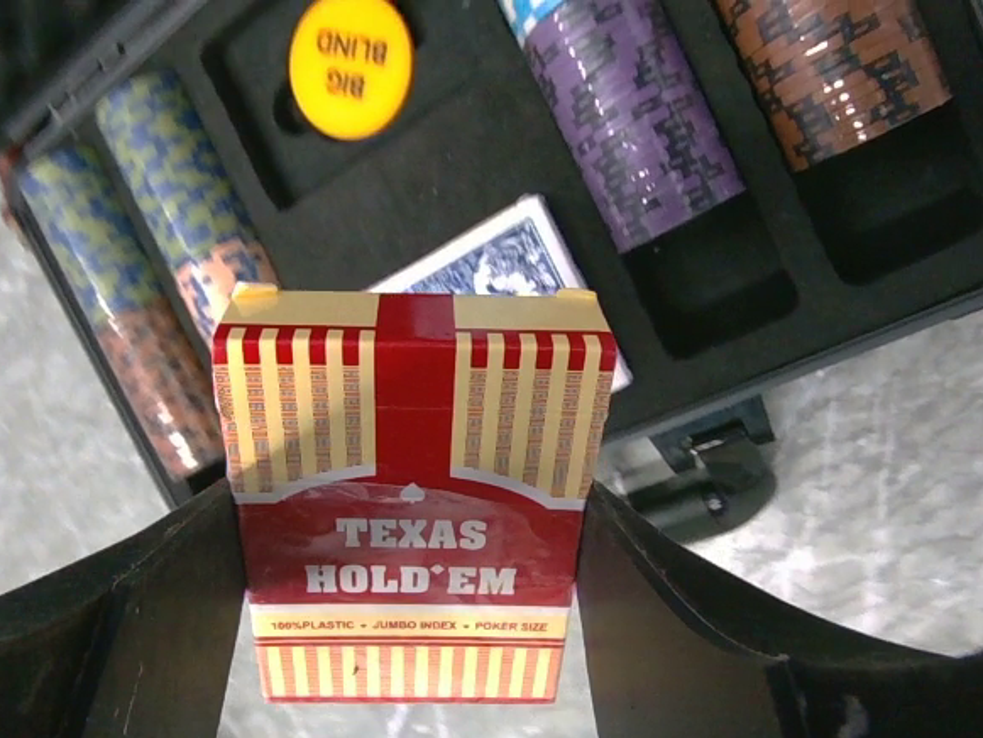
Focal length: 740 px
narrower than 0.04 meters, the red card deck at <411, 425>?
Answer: no
